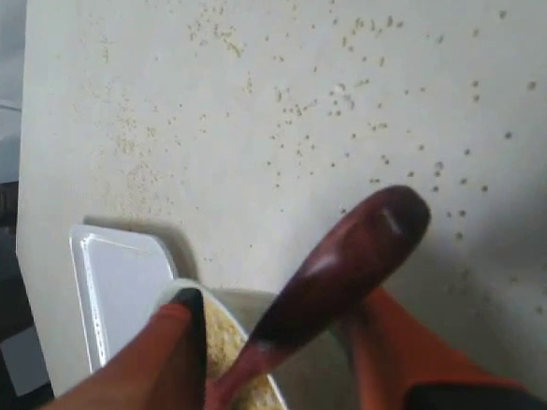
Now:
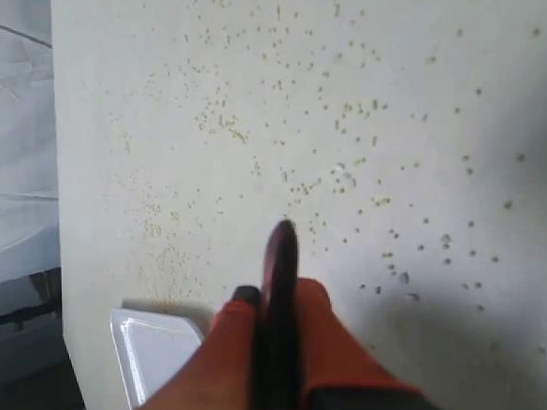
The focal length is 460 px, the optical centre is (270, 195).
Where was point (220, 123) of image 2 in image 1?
[214, 33]
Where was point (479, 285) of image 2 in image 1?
[463, 213]
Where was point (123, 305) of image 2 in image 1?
[85, 221]
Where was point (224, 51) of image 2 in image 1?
out of view
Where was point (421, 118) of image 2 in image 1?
[436, 39]
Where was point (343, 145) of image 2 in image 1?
[347, 65]
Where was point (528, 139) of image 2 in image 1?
[544, 67]
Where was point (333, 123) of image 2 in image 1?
[340, 39]
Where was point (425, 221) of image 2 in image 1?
[421, 148]
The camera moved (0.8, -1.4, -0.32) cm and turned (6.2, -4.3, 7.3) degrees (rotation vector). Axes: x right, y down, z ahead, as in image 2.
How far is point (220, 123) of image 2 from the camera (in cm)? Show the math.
Match in image 1: (214, 33)
Lens distortion: small
With the camera's turn undone = (214, 33) rotated by (-6.2, 4.3, -7.3) degrees = (234, 94)
Disparity in y = 94 − 123 = -29 px
Pixels from centre = 94 − 195 = -101 px
Depth = (focal length × move down − pixels from centre × move ahead) / disparity = (460 × (-1.4) − (-101) × (-0.32)) / (-29) = (-644 − 32.32) / (-29) = -676.32 / (-29) = 23.3 cm
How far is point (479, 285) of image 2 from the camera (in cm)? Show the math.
Match in image 1: (463, 213)
Lens distortion: small
With the camera's turn undone = (463, 213) rotated by (-6.2, 4.3, -7.3) degrees = (511, 237)
Disparity in y = 237 − 285 = -48 px
Pixels from centre = 237 − 195 = 42 px
Depth = (focal length × move down − pixels from centre × move ahead) / disparity = (460 × (-1.4) − 42 × (-0.32)) / (-48) = (-644 − (-13.44)) / (-48) = -630.56 / (-48) = 13.1 cm
